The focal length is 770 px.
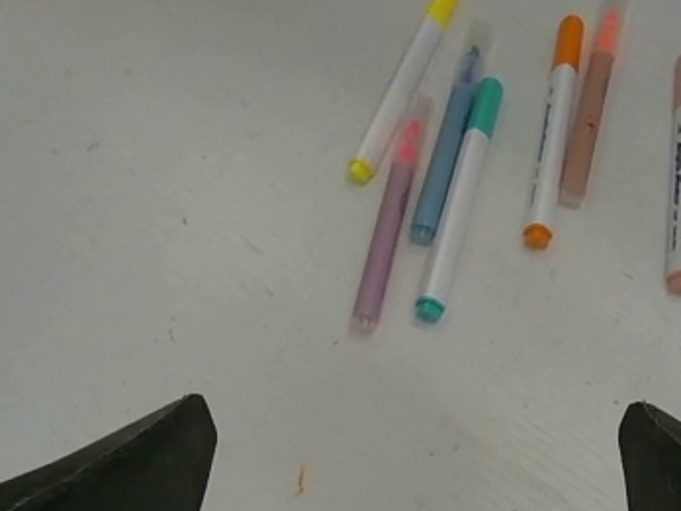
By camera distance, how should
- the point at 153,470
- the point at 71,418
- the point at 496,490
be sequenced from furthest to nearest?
the point at 71,418, the point at 496,490, the point at 153,470

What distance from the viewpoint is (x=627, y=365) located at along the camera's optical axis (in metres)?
0.31

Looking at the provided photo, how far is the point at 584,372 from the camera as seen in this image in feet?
1.02

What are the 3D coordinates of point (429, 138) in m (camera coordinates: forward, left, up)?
(0.371, -0.043, 0.056)

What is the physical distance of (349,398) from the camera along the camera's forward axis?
327 mm

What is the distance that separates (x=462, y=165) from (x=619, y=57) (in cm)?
9.9

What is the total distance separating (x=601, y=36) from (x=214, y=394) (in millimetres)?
249

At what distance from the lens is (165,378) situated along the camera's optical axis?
347 millimetres

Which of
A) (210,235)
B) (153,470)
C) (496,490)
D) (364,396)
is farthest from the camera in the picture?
(210,235)

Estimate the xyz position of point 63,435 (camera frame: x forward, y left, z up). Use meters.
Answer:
(0.345, 0.120, -0.079)

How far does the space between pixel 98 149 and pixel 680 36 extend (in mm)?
292

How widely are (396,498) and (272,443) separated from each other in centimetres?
5.8

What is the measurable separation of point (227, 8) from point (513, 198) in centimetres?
18.6

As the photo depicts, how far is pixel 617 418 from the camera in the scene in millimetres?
301

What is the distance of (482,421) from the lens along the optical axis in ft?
1.02

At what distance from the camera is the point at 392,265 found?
34.5 cm

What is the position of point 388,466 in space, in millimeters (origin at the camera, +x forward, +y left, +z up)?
(312, -20, -88)

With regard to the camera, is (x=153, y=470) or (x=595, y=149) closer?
(x=153, y=470)

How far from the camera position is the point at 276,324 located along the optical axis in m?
0.35

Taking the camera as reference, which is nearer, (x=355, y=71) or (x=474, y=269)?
(x=474, y=269)

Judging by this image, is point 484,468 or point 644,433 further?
point 484,468

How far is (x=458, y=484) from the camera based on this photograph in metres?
0.30

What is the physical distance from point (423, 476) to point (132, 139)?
8.71 inches
